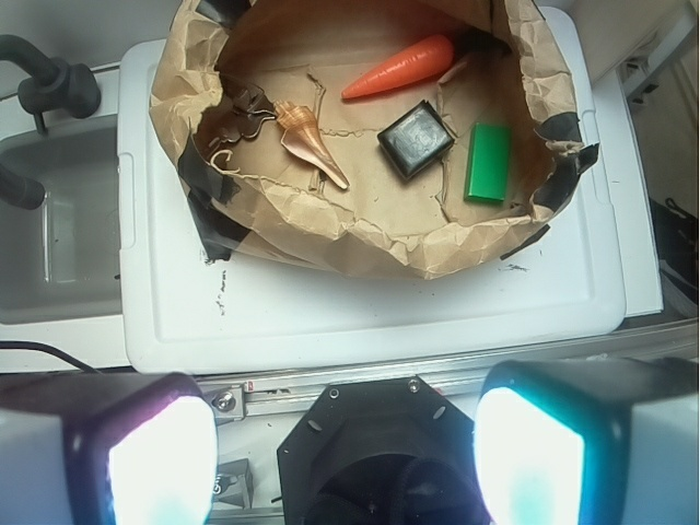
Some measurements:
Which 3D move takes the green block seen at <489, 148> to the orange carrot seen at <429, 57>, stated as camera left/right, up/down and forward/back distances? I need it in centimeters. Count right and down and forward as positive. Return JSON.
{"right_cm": -4.7, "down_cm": -7.4, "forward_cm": -0.1}
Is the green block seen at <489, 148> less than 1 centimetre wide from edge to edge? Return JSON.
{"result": false}
